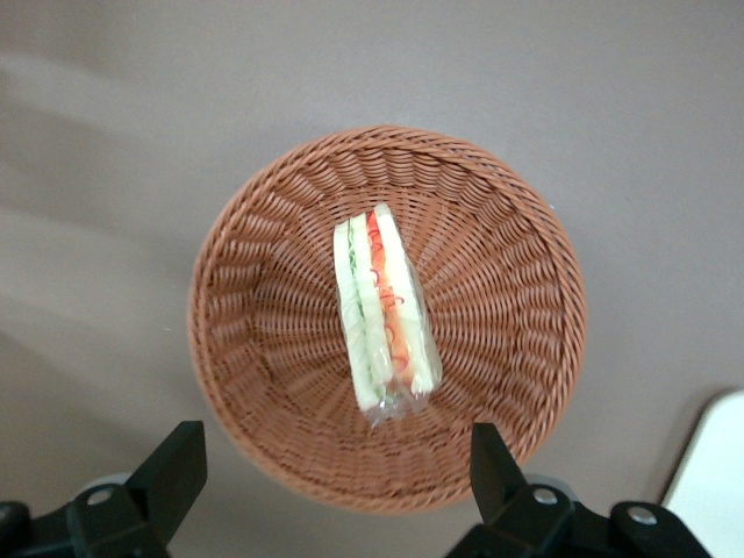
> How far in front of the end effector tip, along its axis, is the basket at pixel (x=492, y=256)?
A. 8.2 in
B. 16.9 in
A. 8.2 in
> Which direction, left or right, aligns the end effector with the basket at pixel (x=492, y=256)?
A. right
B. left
A. right
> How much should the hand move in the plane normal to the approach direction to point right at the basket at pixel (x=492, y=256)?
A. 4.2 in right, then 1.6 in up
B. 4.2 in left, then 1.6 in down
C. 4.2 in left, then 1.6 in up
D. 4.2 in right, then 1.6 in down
A. 4.2 in right, then 1.6 in up
